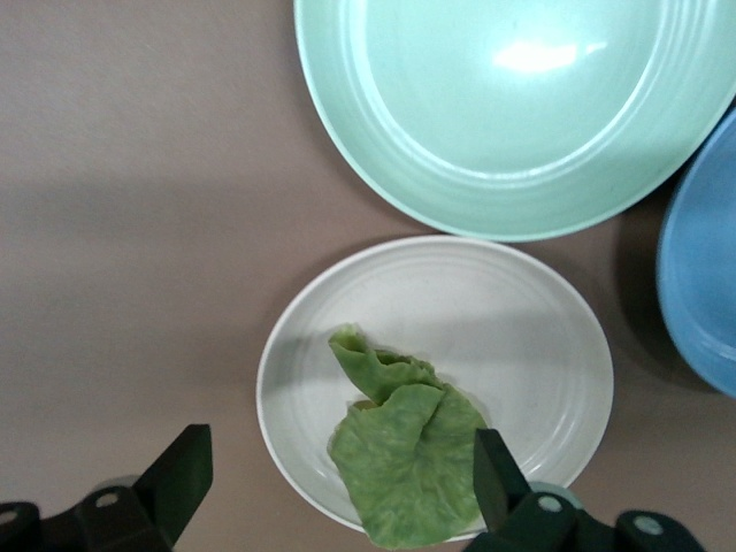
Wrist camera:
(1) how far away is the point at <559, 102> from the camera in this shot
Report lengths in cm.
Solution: 21.4 centimeters
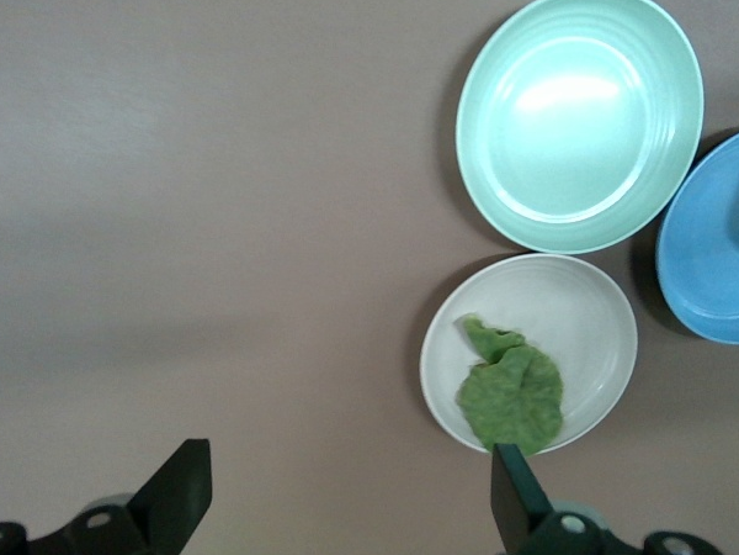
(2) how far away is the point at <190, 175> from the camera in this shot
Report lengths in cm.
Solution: 38.3 centimeters
